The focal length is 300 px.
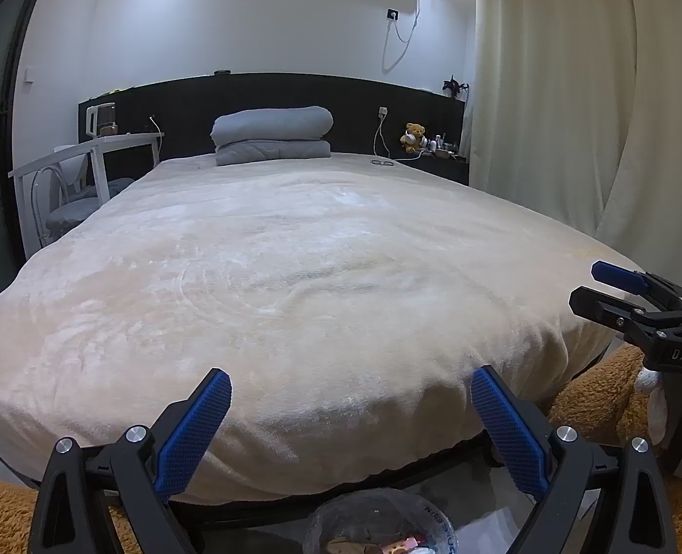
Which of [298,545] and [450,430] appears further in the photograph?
[298,545]

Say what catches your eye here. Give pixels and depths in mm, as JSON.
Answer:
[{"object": "bin bag", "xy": [442, 539], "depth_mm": 342}, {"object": "bed", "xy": [303, 281], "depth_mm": 363}]

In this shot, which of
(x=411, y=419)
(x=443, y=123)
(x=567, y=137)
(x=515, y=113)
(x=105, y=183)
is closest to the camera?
(x=411, y=419)

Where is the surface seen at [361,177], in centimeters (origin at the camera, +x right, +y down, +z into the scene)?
(6.2, -31.6, 91.8)

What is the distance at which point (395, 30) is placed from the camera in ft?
5.864

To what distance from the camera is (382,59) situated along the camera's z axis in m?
1.892

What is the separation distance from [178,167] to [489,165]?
2016mm

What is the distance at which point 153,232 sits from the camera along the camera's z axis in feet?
1.434

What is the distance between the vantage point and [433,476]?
20.80 inches

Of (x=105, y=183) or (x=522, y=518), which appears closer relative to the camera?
(x=522, y=518)

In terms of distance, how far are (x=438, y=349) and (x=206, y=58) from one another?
226.9cm

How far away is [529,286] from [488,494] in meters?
0.498

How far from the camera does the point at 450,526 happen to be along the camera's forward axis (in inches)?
13.03

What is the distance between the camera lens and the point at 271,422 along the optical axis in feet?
0.690

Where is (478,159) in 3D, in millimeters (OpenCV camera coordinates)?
(1029, -898, 1986)

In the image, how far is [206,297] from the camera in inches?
12.41

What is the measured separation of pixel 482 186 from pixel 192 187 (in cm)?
194.0

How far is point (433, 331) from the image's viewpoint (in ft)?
0.986
